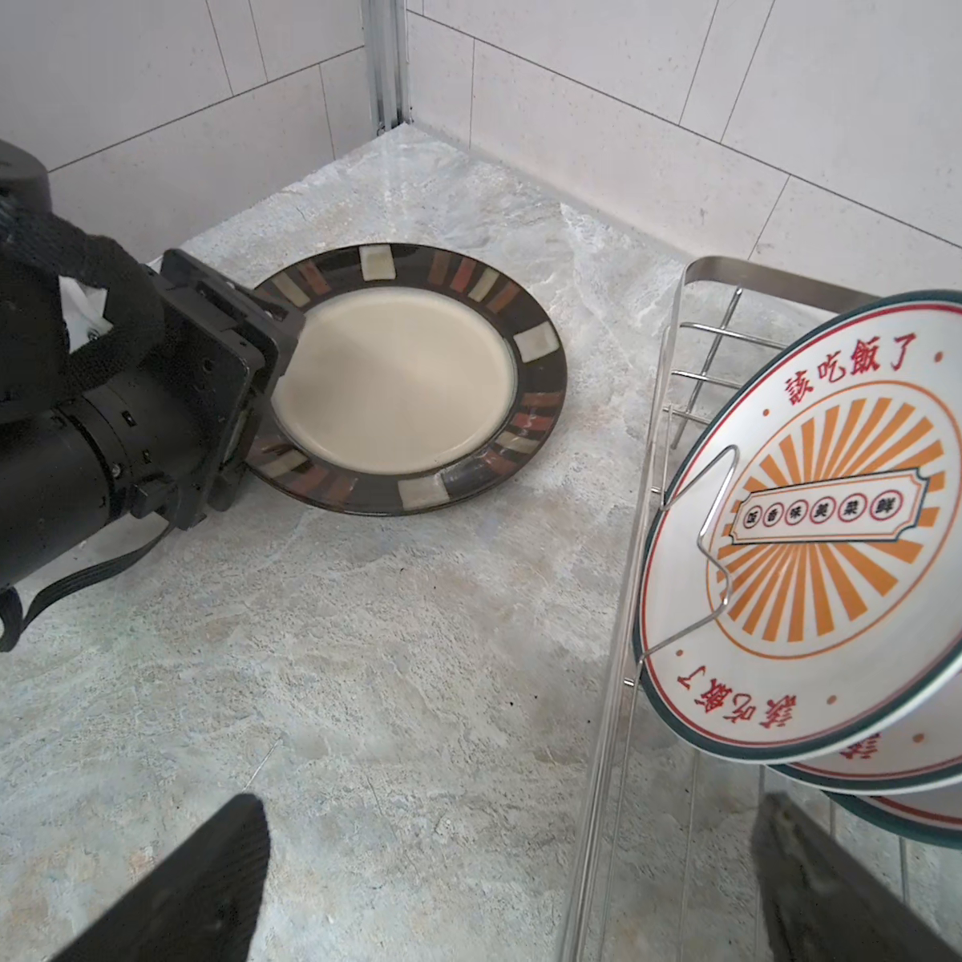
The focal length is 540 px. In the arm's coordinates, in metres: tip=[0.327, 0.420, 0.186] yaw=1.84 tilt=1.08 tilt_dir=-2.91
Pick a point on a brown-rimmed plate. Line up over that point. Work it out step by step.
Brown-rimmed plate: pixel (396, 383)
Spot straight below the gripper: (466, 883)
Error right in the picture ~ -0.053 m
Error up in the picture ~ 0.260 m
Picture right, in the arm's axes = (cos(yaw), sin(yaw)) = (cos(1.84), sin(1.84)) = (-0.266, 0.964)
Picture up, in the arm's axes = (-sin(yaw), cos(yaw)) = (-0.964, -0.266)
Move = error right * picture right + error up * picture up = -0.053 * (-0.266, 0.964) + 0.260 * (-0.964, -0.266) = (-0.237, -0.120) m
New position = tip + move = (0.327, 0.420) + (-0.237, -0.120) = (0.090, 0.300) m
Length of the move = sqrt((-0.237)**2 + (-0.120)**2) = 0.266 m
Lined up to begin with (within 0.02 m)? 0.266 >= 0.02, so no
